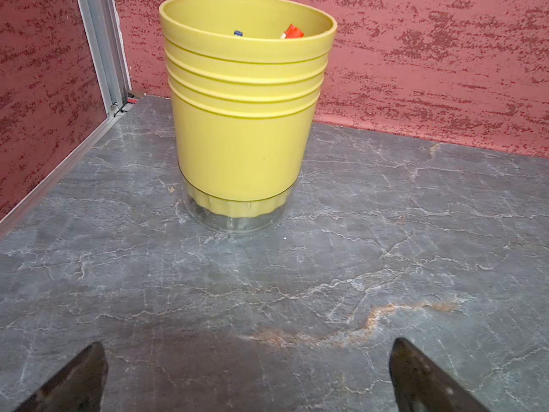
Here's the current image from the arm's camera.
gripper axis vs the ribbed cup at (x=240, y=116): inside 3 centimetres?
Nope.
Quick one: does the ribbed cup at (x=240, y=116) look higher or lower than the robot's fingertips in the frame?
Higher.
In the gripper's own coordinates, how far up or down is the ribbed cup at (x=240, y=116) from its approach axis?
Up: 4.8 centimetres.
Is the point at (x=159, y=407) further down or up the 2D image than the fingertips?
Down.
